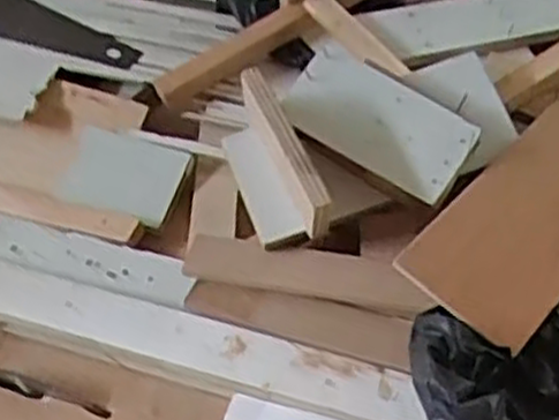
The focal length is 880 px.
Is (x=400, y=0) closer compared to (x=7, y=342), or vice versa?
(x=7, y=342)

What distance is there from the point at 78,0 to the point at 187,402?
54.0 centimetres

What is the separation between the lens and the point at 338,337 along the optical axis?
81.0 cm

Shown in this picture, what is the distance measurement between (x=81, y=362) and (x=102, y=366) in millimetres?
21

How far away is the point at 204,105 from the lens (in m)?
1.007

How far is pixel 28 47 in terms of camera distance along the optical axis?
103.6 centimetres

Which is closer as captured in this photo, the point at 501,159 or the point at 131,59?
the point at 501,159

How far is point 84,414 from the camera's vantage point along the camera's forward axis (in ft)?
2.598

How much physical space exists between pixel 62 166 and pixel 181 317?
0.864 feet

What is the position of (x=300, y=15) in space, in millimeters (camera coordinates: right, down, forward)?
(24, -218, 1004)

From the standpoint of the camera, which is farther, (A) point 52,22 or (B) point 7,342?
(A) point 52,22

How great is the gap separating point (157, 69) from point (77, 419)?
1.415 ft

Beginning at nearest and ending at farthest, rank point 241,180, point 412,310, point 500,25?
point 412,310 < point 241,180 < point 500,25

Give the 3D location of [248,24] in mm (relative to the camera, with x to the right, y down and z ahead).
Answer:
(-36, -220, 1070)

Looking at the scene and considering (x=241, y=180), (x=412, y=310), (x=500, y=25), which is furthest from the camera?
(x=500, y=25)

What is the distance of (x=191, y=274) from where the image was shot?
841mm

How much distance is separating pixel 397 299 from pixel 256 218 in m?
0.165

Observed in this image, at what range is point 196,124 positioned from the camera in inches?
39.47

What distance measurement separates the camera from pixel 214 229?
2.862 ft

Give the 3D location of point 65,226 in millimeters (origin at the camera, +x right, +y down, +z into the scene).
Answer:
(-218, 18, 909)

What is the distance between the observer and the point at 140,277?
861mm

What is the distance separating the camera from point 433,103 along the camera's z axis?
851mm

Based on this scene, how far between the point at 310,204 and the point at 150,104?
0.943 feet
